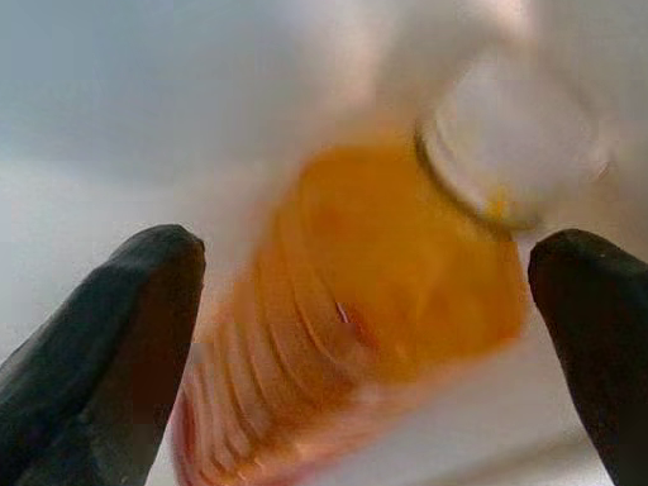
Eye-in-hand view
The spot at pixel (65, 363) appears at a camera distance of 2.4in.
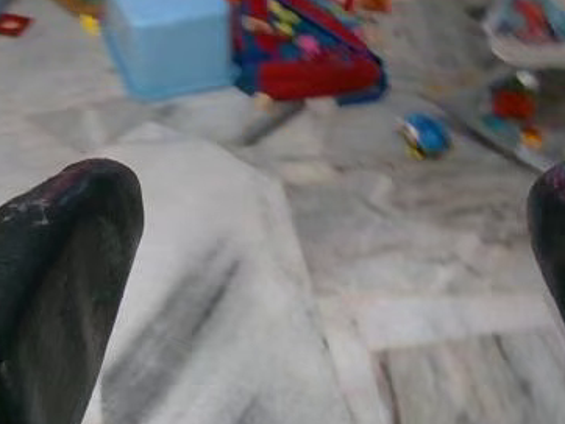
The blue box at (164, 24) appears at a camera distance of 46.5in.
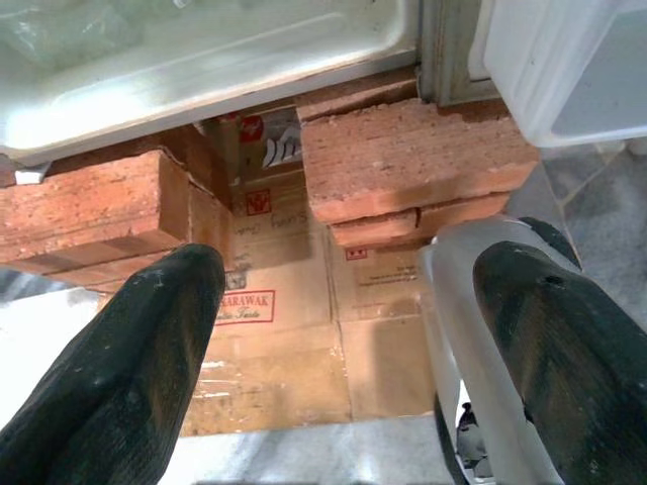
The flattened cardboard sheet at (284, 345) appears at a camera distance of 22.4in.
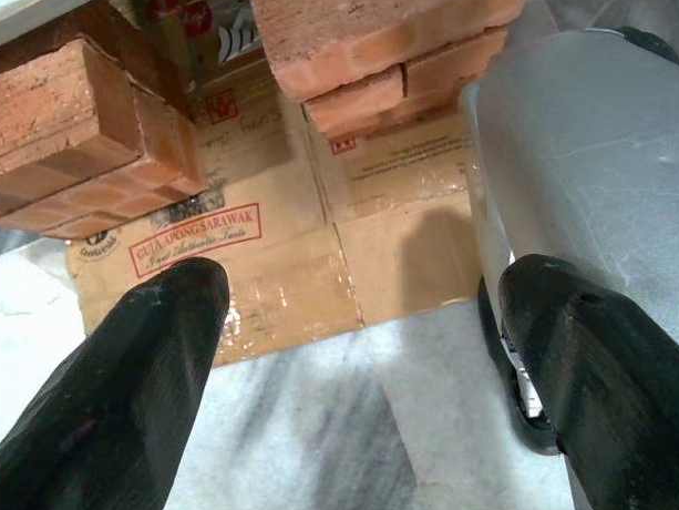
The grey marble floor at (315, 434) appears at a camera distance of 21.0in.
